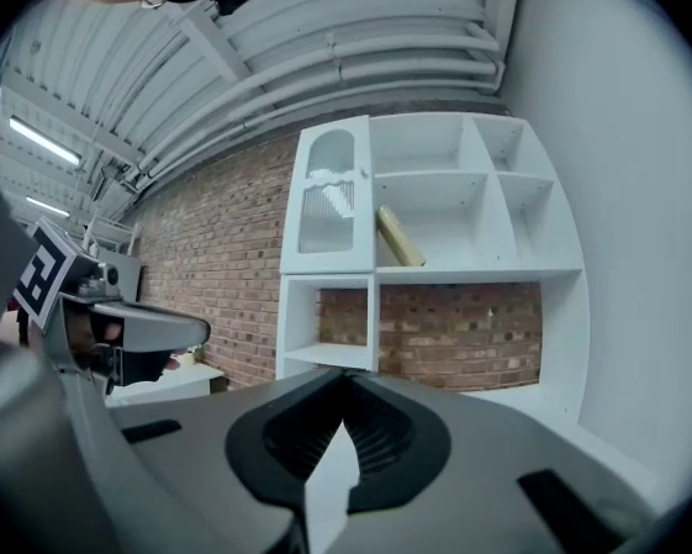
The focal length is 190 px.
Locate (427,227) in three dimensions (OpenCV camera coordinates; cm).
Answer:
(34.5, -20.9, 74.0)

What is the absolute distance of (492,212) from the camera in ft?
1.641

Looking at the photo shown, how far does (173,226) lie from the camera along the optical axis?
137.7 centimetres

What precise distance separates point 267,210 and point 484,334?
1338 millimetres

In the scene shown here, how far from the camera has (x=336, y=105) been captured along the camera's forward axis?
110.4cm

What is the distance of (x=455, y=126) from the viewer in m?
0.594

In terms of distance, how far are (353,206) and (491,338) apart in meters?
0.787

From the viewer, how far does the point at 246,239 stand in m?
1.073

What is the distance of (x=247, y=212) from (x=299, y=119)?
896 mm

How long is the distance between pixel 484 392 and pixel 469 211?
743 mm

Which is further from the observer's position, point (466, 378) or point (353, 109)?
point (353, 109)

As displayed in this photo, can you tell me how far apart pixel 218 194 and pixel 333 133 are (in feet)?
3.750

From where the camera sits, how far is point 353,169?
586mm

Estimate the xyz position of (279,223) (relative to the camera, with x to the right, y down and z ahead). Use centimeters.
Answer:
(-38.9, -31.2, 103.1)

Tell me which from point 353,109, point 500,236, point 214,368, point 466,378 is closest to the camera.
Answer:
point 500,236

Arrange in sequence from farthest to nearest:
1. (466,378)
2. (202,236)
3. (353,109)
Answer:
(202,236) → (353,109) → (466,378)

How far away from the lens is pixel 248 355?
92.7cm

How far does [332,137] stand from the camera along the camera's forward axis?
2.140 ft

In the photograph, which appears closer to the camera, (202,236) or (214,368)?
(214,368)

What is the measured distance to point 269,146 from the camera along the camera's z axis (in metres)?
1.214

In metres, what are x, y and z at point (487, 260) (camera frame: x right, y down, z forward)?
(0.498, -0.056, 0.563)

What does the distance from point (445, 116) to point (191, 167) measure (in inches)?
94.30

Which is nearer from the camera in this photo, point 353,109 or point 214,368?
point 214,368
